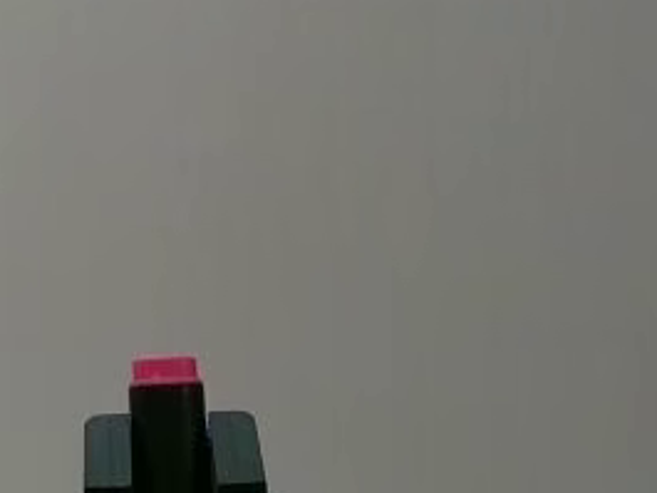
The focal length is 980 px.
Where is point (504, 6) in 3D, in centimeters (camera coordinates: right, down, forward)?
(4.9, -6.9, 28.6)

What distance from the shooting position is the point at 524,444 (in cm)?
31.3

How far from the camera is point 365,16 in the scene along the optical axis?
0.290 metres

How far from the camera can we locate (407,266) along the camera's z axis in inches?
11.99

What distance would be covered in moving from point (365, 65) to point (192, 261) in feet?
0.267

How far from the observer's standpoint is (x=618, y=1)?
0.284 m

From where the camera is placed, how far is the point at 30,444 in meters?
0.327

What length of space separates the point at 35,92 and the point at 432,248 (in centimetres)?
13.3

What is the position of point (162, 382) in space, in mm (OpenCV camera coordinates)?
(-26, 21, 153)

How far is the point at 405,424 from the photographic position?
31.5 cm

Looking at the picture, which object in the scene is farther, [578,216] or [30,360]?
[30,360]

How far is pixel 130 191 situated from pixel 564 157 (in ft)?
0.425

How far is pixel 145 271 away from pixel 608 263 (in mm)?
138

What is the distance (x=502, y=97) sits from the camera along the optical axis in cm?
29.2

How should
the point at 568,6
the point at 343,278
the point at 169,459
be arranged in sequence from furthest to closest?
the point at 343,278 → the point at 568,6 → the point at 169,459

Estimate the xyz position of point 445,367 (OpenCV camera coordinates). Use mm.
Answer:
(34, 36, 310)

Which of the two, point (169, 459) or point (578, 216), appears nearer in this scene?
point (169, 459)

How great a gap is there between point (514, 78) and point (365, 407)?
109mm

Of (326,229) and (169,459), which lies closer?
(169,459)

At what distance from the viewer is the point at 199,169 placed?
303mm

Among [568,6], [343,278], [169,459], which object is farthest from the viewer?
[343,278]

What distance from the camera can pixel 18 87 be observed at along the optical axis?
0.988 ft

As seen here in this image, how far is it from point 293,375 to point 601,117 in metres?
0.119
